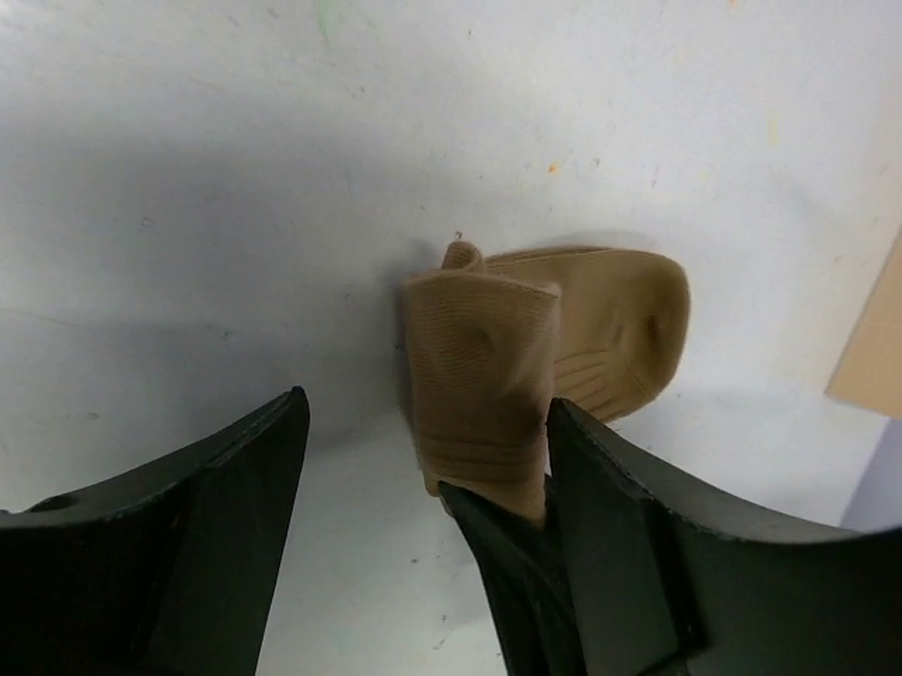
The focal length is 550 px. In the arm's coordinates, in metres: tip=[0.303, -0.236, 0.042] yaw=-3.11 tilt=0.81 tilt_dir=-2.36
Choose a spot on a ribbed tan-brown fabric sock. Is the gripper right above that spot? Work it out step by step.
Ribbed tan-brown fabric sock: at (481, 330)
Going straight down, the gripper lands at: (370, 369)
Offset right in the image ≈ 0.015 m
Offset up in the image ≈ 0.021 m
Image right, in the arm's axes = (cos(yaw), sin(yaw)) = (cos(-3.11), sin(-3.11)) = (-1.000, -0.032)
Image up, in the arm's axes = (-sin(yaw), cos(yaw)) = (0.032, -1.000)
Move = offset right × image right + offset up × image up = 0.015 × (-1.000, -0.032) + 0.021 × (0.032, -1.000) = (-0.014, -0.021) m
Target = tip + move = (0.303, -0.236) + (-0.014, -0.021) = (0.289, -0.257) m
Distance to move = √((-0.014)² + (-0.021)²) = 0.025 m
Lined up (within 0.02 m)? 0.025 ≥ 0.02, so no
